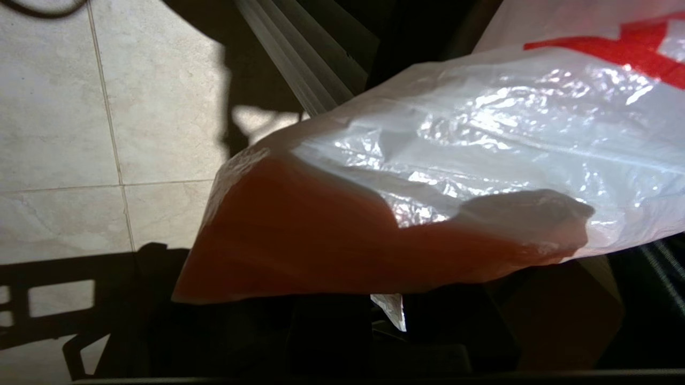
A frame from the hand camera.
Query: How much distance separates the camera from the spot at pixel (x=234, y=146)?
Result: About 0.423 meters from the camera.
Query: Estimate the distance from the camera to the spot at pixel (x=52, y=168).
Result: Maybe 0.353 meters.
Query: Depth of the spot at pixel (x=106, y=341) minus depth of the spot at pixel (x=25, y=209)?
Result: 0.202 meters more distance.
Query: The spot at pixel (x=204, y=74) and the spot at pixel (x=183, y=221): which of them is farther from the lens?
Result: Looks like the spot at pixel (x=183, y=221).
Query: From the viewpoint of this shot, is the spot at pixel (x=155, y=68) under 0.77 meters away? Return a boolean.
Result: true
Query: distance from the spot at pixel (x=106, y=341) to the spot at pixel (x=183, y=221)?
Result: About 0.290 meters apart.
